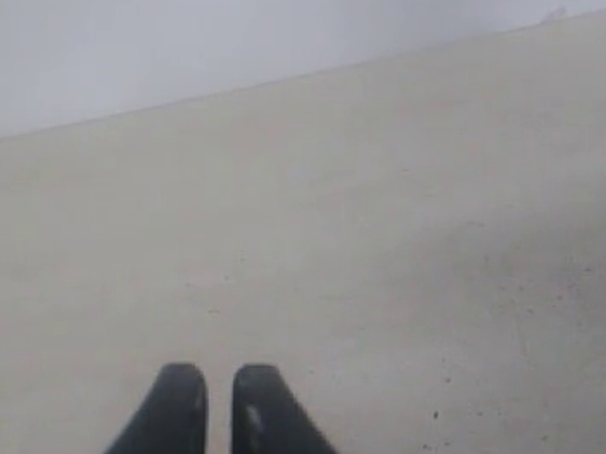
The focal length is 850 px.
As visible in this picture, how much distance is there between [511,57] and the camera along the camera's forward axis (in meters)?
0.666

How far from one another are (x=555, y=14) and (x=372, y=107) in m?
0.199

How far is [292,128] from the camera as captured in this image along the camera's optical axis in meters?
0.607

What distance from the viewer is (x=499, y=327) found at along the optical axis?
41.0 cm

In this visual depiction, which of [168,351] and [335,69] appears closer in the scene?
[168,351]

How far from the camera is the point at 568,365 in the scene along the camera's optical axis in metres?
0.386

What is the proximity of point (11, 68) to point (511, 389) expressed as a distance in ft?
1.397

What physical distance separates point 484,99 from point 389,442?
32.3cm

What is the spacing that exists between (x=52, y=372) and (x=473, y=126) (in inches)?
12.59

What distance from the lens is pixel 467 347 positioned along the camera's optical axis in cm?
40.0

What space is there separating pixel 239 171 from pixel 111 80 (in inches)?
5.77

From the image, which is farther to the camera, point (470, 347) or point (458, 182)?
point (458, 182)

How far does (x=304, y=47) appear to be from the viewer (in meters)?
0.668

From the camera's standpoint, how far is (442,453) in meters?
0.351

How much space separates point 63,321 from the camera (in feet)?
1.472

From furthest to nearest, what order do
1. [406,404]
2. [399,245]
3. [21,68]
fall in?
[21,68]
[399,245]
[406,404]

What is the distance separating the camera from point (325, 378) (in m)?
0.392

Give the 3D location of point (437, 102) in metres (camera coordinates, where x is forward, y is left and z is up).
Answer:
(0.614, -0.095, 0.088)

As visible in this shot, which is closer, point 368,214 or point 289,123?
point 368,214

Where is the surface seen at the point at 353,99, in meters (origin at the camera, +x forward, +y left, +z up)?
(0.636, -0.037, 0.095)

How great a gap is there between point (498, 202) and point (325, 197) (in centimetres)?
10.0

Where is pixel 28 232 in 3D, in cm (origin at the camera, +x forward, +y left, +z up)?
(53.0, 17.5, -0.3)

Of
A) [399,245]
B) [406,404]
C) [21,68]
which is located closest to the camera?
[406,404]
